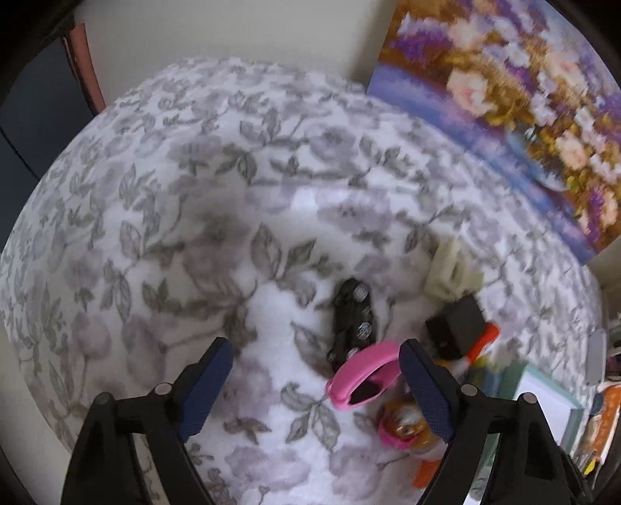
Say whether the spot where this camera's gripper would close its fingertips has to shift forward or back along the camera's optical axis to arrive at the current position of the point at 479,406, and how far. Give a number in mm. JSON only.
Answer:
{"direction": "back", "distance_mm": 75}

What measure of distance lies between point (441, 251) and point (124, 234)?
1.026 feet

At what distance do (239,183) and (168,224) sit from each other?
3.18 inches

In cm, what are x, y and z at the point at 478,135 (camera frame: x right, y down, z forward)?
(26.0, -21.8, 26.4)

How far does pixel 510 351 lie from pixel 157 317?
35.8 cm

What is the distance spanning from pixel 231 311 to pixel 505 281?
296mm

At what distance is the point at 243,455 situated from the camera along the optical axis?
0.14m

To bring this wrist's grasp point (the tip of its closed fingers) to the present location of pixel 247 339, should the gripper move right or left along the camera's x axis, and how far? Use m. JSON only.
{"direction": "left", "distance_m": 0.051}

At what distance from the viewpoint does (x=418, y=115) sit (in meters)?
0.29

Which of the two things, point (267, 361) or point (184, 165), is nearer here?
point (267, 361)

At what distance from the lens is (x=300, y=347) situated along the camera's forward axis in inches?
6.90

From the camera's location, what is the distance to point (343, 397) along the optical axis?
132mm

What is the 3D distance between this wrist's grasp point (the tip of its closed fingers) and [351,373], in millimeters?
33

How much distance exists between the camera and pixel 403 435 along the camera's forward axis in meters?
0.13

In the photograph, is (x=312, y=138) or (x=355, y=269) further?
(x=312, y=138)

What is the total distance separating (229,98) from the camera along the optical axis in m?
0.27

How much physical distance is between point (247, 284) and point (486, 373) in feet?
0.71

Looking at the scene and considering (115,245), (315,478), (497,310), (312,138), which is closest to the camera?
(315,478)

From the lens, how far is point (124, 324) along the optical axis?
0.16m

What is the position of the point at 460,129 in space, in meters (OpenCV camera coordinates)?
(0.232, -0.228, 0.275)

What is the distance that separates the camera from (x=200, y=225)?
19.6 centimetres

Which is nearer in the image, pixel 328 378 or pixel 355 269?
pixel 328 378

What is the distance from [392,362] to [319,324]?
0.211 feet

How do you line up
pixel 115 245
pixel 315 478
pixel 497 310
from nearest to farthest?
pixel 315 478 < pixel 115 245 < pixel 497 310

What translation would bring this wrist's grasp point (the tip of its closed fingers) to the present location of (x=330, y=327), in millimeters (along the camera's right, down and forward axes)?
(13, 8, 52)

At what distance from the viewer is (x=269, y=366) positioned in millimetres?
167

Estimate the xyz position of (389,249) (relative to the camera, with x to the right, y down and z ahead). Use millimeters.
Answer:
(69, -22, 212)
